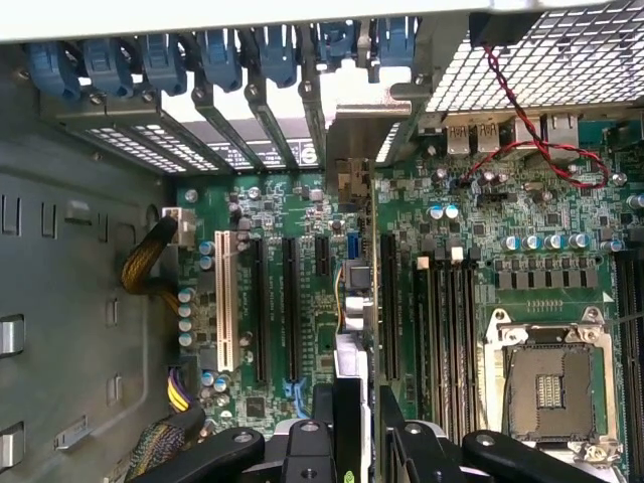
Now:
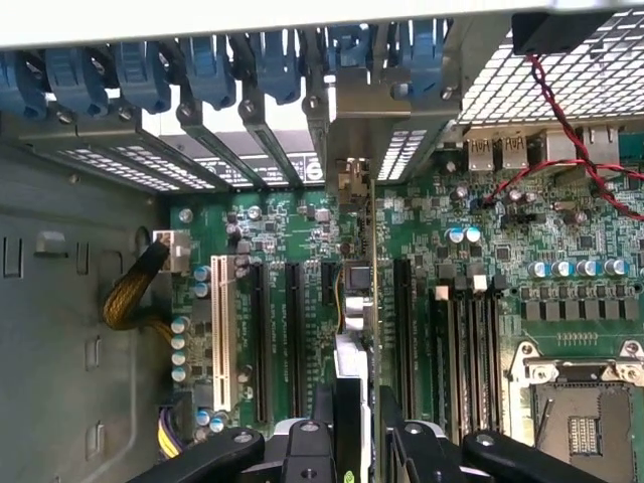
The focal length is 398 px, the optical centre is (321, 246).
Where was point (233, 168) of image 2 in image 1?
[236, 150]
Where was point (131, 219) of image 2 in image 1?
[143, 197]
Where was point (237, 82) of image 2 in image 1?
[244, 69]
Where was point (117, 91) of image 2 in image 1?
[140, 76]
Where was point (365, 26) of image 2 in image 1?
[350, 22]
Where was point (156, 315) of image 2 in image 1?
[164, 285]
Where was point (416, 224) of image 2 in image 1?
[400, 203]
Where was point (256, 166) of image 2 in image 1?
[256, 151]
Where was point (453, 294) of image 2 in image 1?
[433, 264]
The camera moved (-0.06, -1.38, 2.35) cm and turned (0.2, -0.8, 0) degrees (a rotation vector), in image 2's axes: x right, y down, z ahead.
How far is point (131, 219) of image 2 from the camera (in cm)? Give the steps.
Match in image 1: (143, 197)
Lens distortion: small
Corrected for the turn = (143, 197) rotated by (-0.2, 0.8, 0) degrees = (150, 199)
Disparity in y = 199 − 219 = -20 px
Pixels from centre = 199 − 246 = -47 px
Depth = (focal length × move down − pixels from centre × move ahead) / disparity = (398 × (-1.38) − (-47) × 2.35) / (-20) = (-549.24 − (-110.45)) / (-20) = -438.79 / (-20) = 21.9 cm
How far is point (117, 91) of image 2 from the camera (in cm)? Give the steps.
Match in image 1: (140, 76)
Lens distortion: small
Corrected for the turn = (140, 76) rotated by (-0.2, 0.8, 0) degrees = (147, 79)
Disparity in x = 147 − 117 = 30 px
Pixels from centre = 147 − 321 = -174 px
Depth = (focal length × move right − pixels from centre × move ahead) / disparity = (398 × (-0.06) − (-174) × 2.35) / 30 = (-23.88 − (-408.9)) / 30 = 385.02 / 30 = 12.8 cm
